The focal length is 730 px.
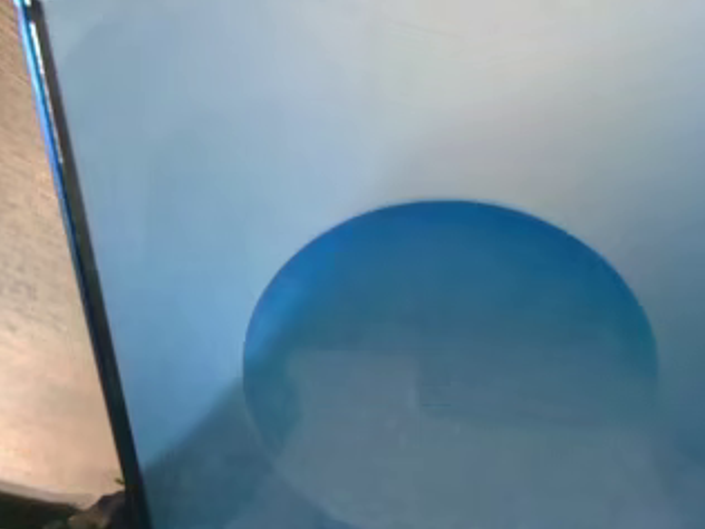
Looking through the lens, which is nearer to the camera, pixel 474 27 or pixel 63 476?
pixel 474 27

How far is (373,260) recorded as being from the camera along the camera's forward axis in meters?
0.072

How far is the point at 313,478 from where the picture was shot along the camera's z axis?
0.084 metres

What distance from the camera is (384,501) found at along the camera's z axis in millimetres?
84

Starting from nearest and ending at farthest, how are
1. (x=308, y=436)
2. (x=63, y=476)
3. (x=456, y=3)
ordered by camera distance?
1. (x=456, y=3)
2. (x=308, y=436)
3. (x=63, y=476)

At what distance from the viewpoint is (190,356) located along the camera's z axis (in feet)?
0.260

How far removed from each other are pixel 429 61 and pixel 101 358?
0.047m

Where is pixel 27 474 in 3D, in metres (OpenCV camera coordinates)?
(-0.182, 0.119, 0.438)

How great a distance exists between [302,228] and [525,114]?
0.024 metres

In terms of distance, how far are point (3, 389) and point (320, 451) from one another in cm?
31.3

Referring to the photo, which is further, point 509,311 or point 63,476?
point 63,476

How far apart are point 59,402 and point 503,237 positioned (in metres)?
0.341

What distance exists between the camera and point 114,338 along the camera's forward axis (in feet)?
0.262

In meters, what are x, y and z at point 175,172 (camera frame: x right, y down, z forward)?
(-0.016, -0.009, 0.071)

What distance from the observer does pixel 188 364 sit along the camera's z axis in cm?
8.0

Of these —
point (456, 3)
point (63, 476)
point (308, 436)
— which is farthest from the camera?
point (63, 476)

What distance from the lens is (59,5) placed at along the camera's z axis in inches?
2.63

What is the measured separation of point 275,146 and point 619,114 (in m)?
0.031

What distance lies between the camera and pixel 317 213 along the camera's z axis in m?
0.071

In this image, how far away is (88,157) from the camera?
0.072m

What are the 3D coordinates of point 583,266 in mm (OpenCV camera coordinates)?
(23, 0, 69)
